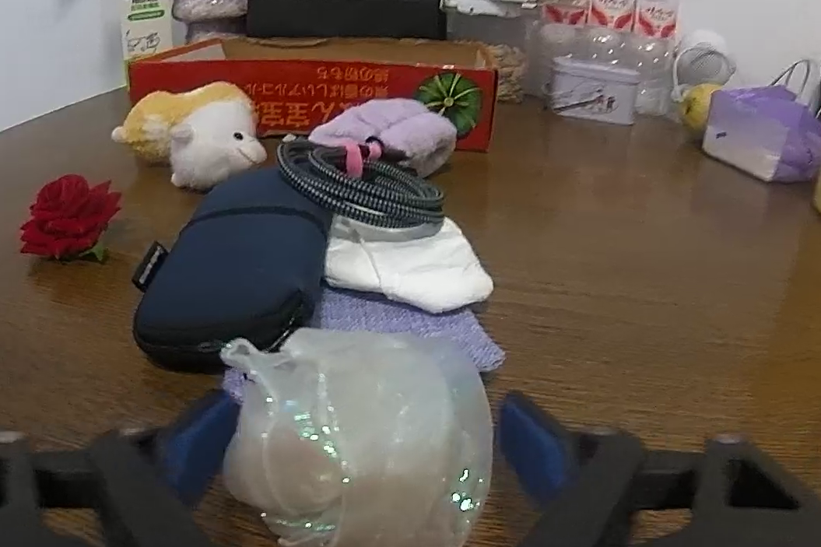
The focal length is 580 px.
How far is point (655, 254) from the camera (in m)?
0.306
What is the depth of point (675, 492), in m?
0.080
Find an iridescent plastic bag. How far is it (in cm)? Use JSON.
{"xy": [359, 449], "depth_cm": 10.6}
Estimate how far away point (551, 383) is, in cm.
20.4
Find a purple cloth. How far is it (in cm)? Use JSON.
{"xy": [342, 312], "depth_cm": 23.1}
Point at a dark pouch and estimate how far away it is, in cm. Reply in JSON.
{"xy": [243, 269], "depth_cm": 21.1}
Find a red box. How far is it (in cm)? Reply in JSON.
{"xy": [299, 83], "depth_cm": 46.1}
